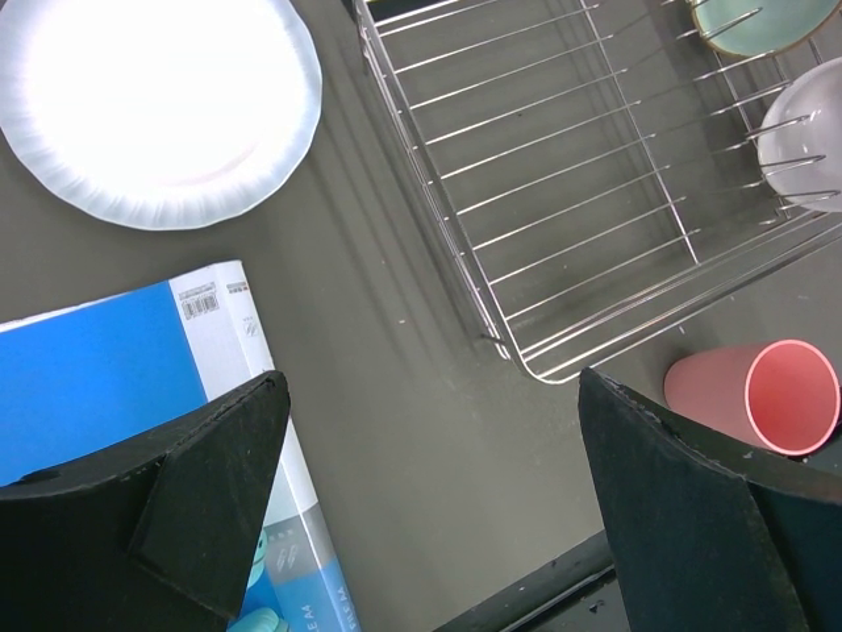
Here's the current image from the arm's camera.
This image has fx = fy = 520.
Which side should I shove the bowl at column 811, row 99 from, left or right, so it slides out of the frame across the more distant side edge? right
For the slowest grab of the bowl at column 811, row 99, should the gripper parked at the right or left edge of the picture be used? left
